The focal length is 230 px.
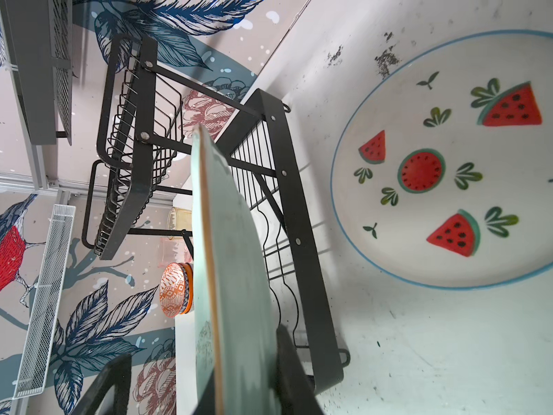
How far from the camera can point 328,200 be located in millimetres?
339

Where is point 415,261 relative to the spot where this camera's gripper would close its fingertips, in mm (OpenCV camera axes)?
(137, -3, 134)

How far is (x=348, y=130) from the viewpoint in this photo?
29.3 cm

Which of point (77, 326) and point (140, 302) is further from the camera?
point (140, 302)

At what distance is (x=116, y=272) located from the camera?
2.495 feet

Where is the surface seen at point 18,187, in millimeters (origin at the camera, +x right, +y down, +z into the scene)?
(-802, -56, 655)

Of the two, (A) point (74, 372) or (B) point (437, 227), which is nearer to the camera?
(B) point (437, 227)

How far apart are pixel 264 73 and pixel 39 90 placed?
1.287 feet

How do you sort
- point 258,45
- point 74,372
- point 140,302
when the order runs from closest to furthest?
point 258,45 < point 74,372 < point 140,302

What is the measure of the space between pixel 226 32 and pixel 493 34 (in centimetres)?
43.6

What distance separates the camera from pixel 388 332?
0.868 ft

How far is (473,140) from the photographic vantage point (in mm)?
210

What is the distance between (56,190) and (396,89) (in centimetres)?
96.5

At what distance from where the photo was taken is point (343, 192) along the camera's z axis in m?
0.30

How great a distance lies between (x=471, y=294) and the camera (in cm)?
21.8

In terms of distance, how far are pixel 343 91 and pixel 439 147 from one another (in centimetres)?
16.3

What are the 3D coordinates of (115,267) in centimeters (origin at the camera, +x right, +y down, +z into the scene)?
(-55.9, 19.6, 76.3)

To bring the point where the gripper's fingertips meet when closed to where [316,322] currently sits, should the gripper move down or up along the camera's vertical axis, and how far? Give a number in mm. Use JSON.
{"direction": "down", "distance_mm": 74}

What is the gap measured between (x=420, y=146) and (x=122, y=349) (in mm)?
906

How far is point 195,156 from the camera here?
81mm

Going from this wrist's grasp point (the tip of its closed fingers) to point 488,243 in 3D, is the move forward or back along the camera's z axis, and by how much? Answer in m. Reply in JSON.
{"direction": "forward", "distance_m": 0.099}

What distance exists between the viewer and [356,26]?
0.34 m

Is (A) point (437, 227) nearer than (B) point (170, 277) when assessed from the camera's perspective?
Yes

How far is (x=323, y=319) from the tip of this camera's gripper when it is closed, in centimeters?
20.9

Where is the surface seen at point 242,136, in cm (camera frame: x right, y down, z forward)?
(-7.2, -13.8, 47.9)

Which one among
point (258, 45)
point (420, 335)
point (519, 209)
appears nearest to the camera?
point (519, 209)

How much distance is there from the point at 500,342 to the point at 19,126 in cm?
93.8
